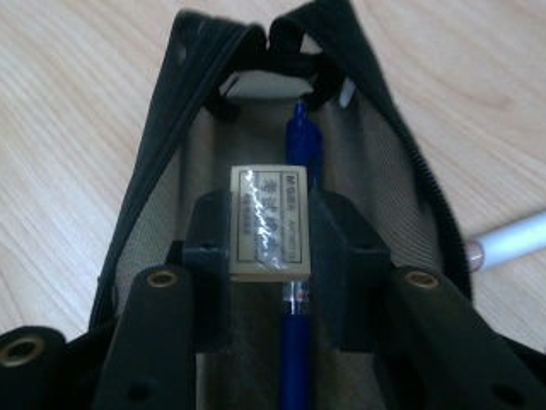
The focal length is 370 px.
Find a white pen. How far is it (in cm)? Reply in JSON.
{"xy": [531, 231], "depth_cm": 14.6}
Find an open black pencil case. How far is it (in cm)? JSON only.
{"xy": [154, 171], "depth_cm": 9.9}
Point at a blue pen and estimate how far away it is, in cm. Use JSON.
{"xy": [299, 140], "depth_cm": 16.8}
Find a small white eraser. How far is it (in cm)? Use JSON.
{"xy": [268, 224], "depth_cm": 10.8}
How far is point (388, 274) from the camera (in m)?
0.074
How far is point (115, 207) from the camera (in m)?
0.176
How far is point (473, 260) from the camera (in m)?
0.146
